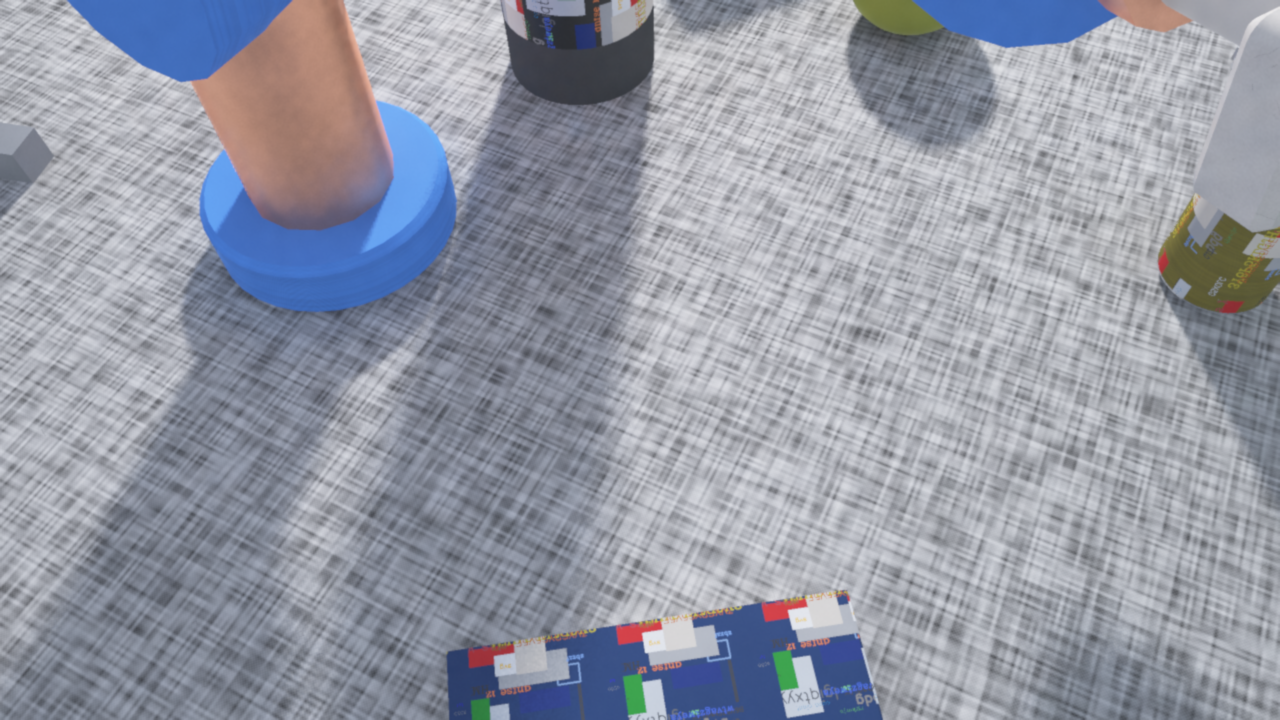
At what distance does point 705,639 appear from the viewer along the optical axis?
379 mm

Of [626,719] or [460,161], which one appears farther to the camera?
[460,161]

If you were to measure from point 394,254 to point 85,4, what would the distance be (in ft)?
0.537

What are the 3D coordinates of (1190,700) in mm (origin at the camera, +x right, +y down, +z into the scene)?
(214, 132, 387)

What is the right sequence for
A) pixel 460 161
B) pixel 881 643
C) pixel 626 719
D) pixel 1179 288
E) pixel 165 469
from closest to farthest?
pixel 626 719 < pixel 881 643 < pixel 165 469 < pixel 1179 288 < pixel 460 161

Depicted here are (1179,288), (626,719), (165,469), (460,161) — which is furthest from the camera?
(460,161)

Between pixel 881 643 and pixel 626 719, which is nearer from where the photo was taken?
pixel 626 719

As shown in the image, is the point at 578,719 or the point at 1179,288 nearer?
the point at 578,719

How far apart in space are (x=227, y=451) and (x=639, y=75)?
0.311m

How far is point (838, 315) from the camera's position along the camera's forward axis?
0.495m

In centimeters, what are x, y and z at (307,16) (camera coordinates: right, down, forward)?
(-13.5, -14.0, 40.6)

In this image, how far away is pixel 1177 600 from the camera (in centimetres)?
40.9

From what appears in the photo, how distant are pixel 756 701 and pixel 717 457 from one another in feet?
0.389

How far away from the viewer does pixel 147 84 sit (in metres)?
0.607

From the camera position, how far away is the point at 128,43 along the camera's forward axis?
39.4cm

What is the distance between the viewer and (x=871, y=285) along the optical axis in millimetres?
505

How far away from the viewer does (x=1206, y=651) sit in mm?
397

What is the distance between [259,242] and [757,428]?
0.843 ft

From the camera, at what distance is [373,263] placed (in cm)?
48.4

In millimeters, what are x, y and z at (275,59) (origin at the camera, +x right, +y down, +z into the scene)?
(-149, -123, 408)

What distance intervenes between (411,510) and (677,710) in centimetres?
15.1

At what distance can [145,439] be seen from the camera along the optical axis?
46.6 centimetres

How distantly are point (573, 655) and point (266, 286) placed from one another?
244 mm
